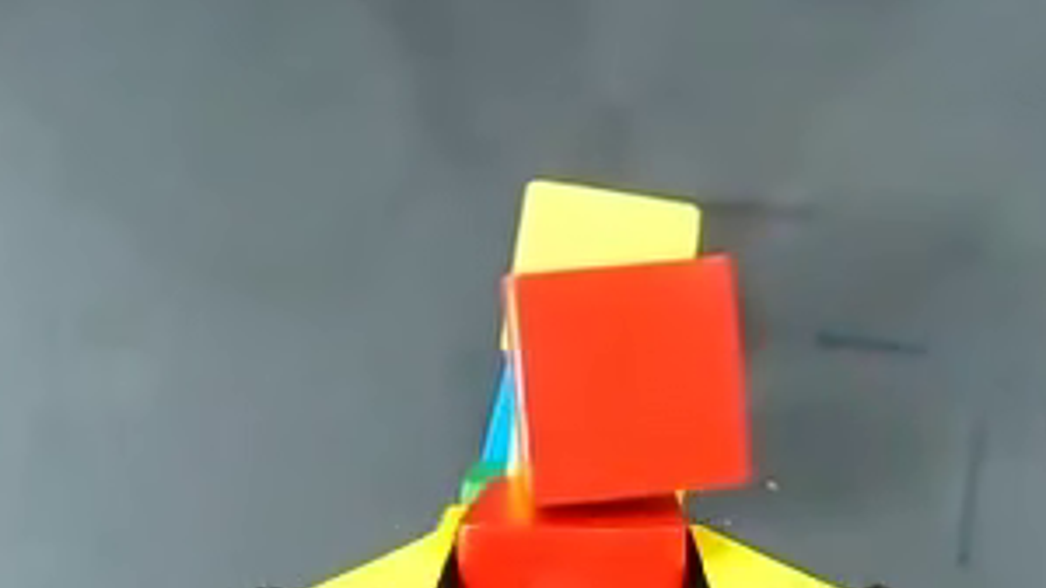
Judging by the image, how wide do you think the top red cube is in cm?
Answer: 2.9 cm
